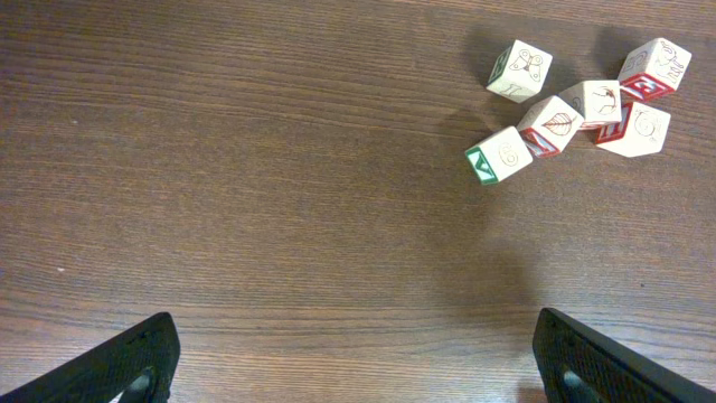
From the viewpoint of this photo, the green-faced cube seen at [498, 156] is 25.6 cm away.
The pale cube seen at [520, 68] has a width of 3.7 cm.
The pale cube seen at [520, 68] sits 25.9 cm from the camera.
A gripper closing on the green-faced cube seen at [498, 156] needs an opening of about 3.9 cm.
